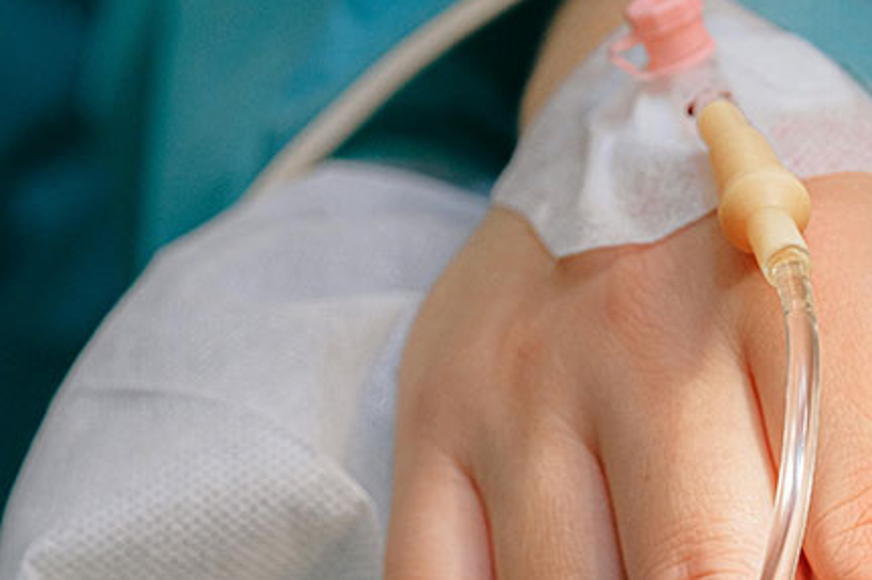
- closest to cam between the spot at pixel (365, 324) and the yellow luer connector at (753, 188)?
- the yellow luer connector at (753, 188)
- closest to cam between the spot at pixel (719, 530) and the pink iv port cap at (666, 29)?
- the spot at pixel (719, 530)
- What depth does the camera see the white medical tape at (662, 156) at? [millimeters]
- 284 mm
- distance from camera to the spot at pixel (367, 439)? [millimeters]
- 303 mm
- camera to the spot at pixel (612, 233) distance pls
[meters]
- 0.282 m
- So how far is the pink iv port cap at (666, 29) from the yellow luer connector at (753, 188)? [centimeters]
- 4.5 cm
